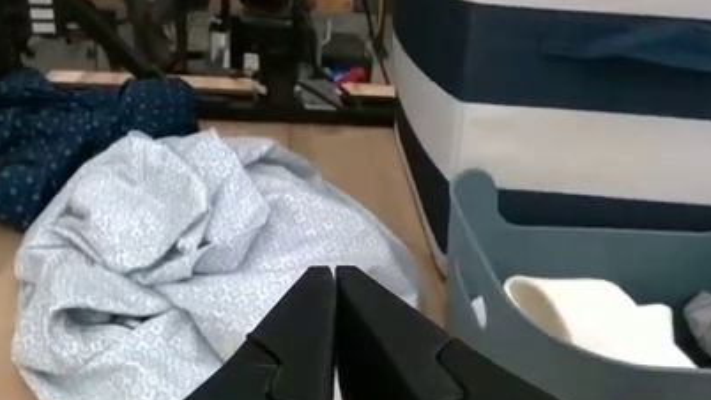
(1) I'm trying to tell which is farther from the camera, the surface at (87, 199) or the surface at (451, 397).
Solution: The surface at (87, 199)
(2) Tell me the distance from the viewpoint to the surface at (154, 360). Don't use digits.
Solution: Thirty-two centimetres
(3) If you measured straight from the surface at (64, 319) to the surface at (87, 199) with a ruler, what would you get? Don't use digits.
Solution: Eleven centimetres
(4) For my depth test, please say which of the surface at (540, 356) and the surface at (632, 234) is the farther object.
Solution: The surface at (632, 234)
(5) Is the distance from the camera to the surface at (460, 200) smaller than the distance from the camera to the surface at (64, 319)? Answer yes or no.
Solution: No
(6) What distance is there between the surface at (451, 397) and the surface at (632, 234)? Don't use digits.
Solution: Forty-one centimetres
